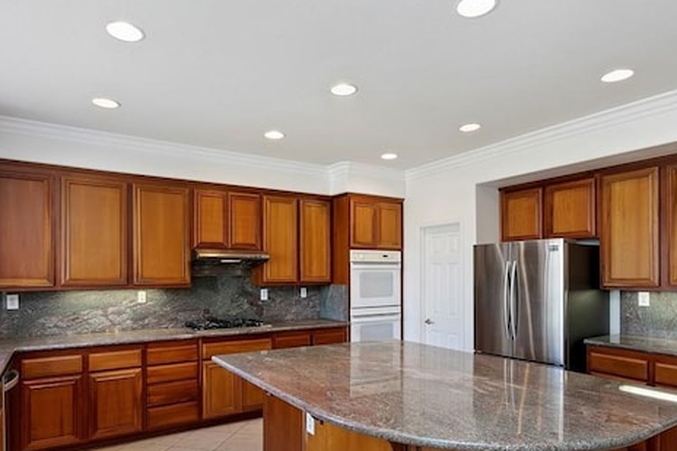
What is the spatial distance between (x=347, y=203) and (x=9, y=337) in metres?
3.35

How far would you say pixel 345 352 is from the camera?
2978 millimetres

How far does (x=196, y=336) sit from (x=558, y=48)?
339 centimetres

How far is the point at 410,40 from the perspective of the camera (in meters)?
2.37

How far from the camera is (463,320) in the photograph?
463cm

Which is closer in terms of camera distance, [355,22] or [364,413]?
[364,413]

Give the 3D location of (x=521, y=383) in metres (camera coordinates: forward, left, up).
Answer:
(2.17, -0.88, -0.76)

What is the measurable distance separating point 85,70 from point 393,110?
6.54 ft

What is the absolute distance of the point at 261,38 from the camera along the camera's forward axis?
2.33m

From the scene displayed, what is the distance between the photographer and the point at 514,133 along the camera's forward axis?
13.0 feet

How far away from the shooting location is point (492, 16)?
218cm

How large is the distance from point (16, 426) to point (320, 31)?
3.40 m

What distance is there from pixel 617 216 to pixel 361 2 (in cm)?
288

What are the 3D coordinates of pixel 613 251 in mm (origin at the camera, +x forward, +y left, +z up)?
(3753, -2213, -223)

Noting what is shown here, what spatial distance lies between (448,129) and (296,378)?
8.12ft

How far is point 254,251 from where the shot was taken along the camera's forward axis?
4.60 meters

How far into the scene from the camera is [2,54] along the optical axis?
2432 mm

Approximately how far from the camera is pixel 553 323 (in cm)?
366

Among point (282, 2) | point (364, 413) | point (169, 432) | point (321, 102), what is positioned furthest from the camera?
point (169, 432)

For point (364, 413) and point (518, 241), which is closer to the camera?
point (364, 413)

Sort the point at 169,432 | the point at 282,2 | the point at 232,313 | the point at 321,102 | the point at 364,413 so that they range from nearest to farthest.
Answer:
1. the point at 364,413
2. the point at 282,2
3. the point at 321,102
4. the point at 169,432
5. the point at 232,313

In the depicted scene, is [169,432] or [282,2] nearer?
[282,2]

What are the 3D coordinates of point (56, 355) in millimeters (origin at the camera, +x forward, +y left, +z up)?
(3303, 2157, -992)
